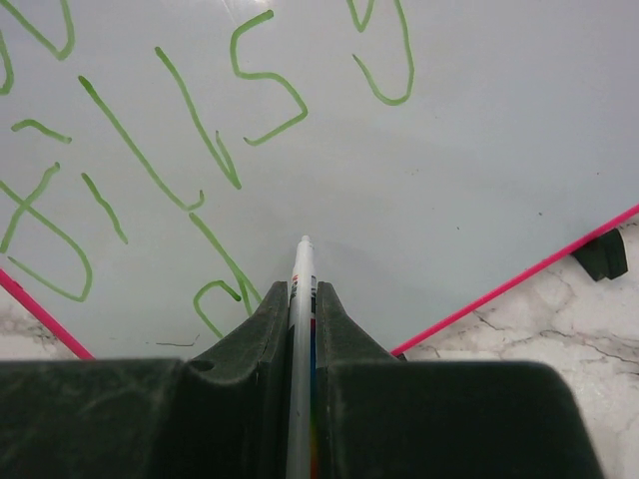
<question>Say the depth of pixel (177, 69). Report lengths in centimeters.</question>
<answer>about 17.0 cm</answer>
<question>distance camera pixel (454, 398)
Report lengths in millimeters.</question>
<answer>about 33 mm</answer>
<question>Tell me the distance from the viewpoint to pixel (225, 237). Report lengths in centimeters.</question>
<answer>about 20.0 cm</answer>
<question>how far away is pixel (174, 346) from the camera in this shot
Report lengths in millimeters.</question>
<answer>about 215 mm</answer>
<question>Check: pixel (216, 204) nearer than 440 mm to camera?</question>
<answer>yes</answer>
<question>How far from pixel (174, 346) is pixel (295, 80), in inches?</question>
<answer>about 6.0 in</answer>
